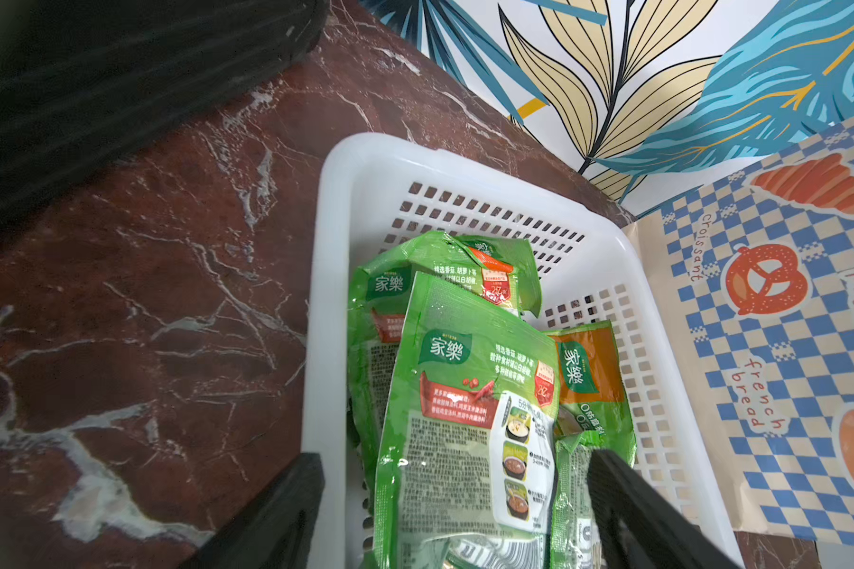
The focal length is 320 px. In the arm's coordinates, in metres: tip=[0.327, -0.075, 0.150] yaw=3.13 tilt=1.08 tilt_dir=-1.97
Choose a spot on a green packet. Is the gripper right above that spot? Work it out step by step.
Green packet: at (466, 455)
Spot straight below the gripper: (376, 464)
Gap right in the image ≈ 0.045 m
Gap up in the image ≈ 0.004 m
Image right, in the arm's axes = (cos(yaw), sin(yaw)) = (cos(3.13), sin(3.13)) = (-1.000, 0.012)
Image up, in the arm's axes = (-sin(yaw), cos(yaw)) = (-0.012, -1.000)
Move = gap right × image right + gap up × image up = 0.045 × (-1.000, 0.012) + 0.004 × (-0.012, -1.000) = (-0.045, -0.003) m
Target = tip + move = (0.327, -0.075) + (-0.045, -0.003) = (0.282, -0.078) m
Length of the move = √((-0.045)² + (-0.003)²) = 0.045 m
Lined up (within 0.02 m)? 0.045 ≥ 0.02, so no
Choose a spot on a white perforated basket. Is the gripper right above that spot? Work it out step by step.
White perforated basket: at (396, 190)
Spot straight below the gripper: (376, 464)
Gap right in the image ≈ -0.010 m (measured parallel to the ground, though from here the point appears right of the landing spot)
Gap up in the image ≈ 0.132 m
Image right, in the arm's axes = (cos(yaw), sin(yaw)) = (cos(3.13), sin(3.13)) = (-1.000, 0.012)
Image up, in the arm's axes = (-sin(yaw), cos(yaw)) = (-0.012, -1.000)
Move = gap right × image right + gap up × image up = -0.010 × (-1.000, 0.012) + 0.132 × (-0.012, -1.000) = (0.008, -0.132) m
Target = tip + move = (0.327, -0.075) + (0.008, -0.132) = (0.335, -0.207) m
Length of the move = √(0.008² + (-0.132)²) = 0.132 m
Lined up (within 0.02 m)? 0.132 ≥ 0.02, so no
